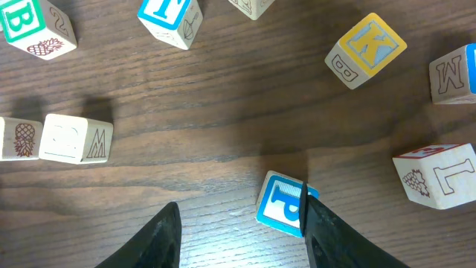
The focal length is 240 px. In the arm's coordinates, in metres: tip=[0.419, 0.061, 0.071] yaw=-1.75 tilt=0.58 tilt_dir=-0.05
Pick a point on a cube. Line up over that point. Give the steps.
Cube: at (280, 194)
Where the gripper would land: (244, 197)
Offset right in the picture ~ 0.021 m
Offset up in the picture ~ 0.005 m
Picture right, in the arm's axes = (cos(yaw), sin(yaw)) = (cos(-1.75), sin(-1.75)) = (-0.178, -0.984)
Picture up, in the arm's axes = (-sin(yaw), cos(yaw)) = (0.984, -0.178)
Move = offset right * picture right + offset up * picture up = 0.021 * (-0.178, -0.984) + 0.005 * (0.984, -0.178) = (0.001, -0.022) m
Goal = tip + move = (0.419, 0.061) + (0.001, -0.022) = (0.420, 0.039) m
Distance to move = sqrt(0.001**2 + (-0.022)**2) = 0.022 m
Lined up before moving (within 0.02 m)? 0.022 >= 0.02, so no
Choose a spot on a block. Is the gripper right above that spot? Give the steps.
Block: at (369, 47)
Where the gripper would land: (244, 197)
Offset right in the picture ~ 0.076 m
Offset up in the picture ~ 0.093 m
Picture right, in the arm's axes = (cos(yaw), sin(yaw)) = (cos(-1.75), sin(-1.75)) = (-0.178, -0.984)
Picture up, in the arm's axes = (-sin(yaw), cos(yaw)) = (0.984, -0.178)
Move = offset right * picture right + offset up * picture up = 0.076 * (-0.178, -0.984) + 0.093 * (0.984, -0.178) = (0.078, -0.091) m
Goal = tip + move = (0.419, 0.061) + (0.078, -0.091) = (0.497, -0.030) m
Distance to move = sqrt(0.078**2 + (-0.091)**2) = 0.120 m
Lined up (within 0.02 m)? 0.120 >= 0.02, so no
